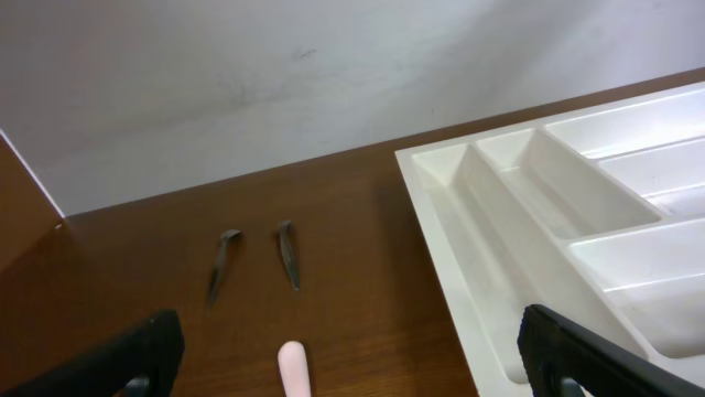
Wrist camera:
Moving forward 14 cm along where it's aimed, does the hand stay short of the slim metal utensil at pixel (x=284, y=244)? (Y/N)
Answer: Y.
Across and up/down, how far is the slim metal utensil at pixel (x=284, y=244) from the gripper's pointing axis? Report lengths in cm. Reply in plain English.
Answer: The gripper should go 8 cm to the left and 16 cm down.
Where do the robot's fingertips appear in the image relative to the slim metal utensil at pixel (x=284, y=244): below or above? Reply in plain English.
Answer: In the image, the robot's fingertips are below the slim metal utensil at pixel (x=284, y=244).
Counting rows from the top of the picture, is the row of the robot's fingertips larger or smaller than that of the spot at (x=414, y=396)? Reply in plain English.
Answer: The row number is smaller for the robot's fingertips.
